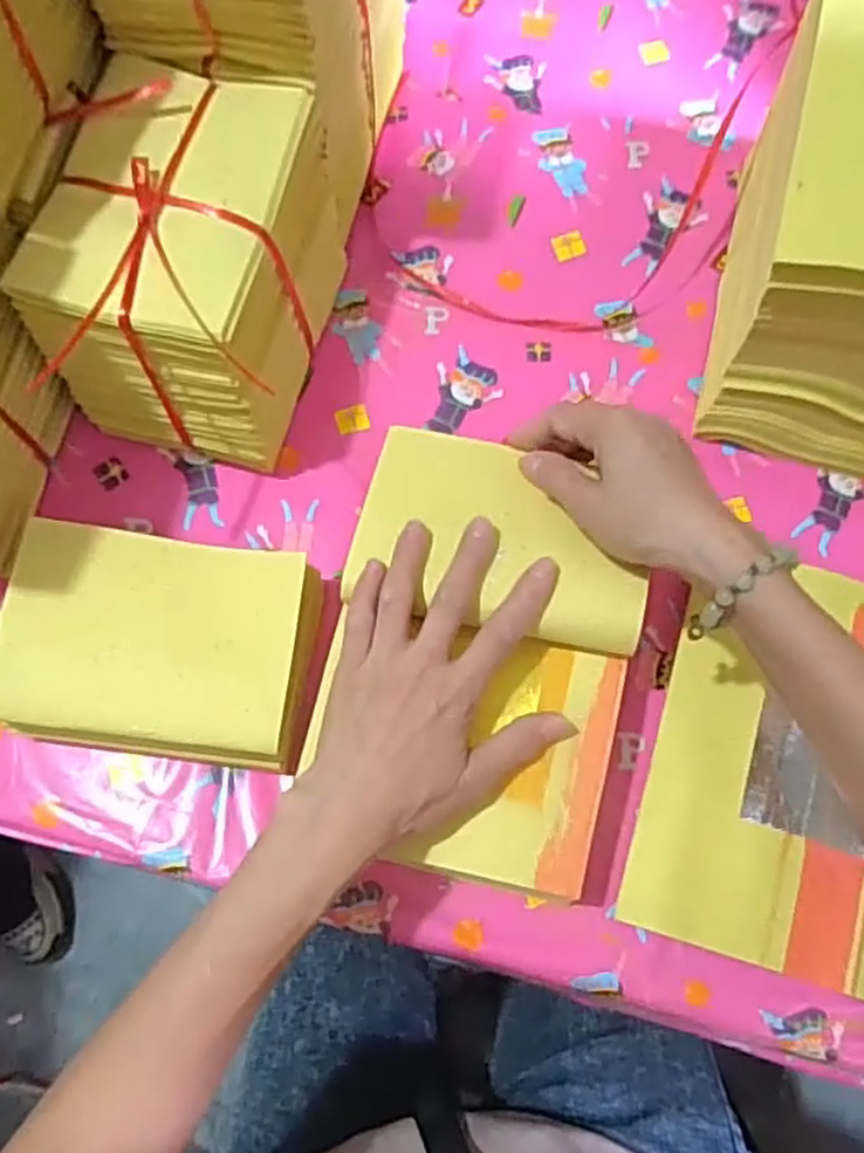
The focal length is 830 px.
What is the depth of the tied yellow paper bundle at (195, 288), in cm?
49.1
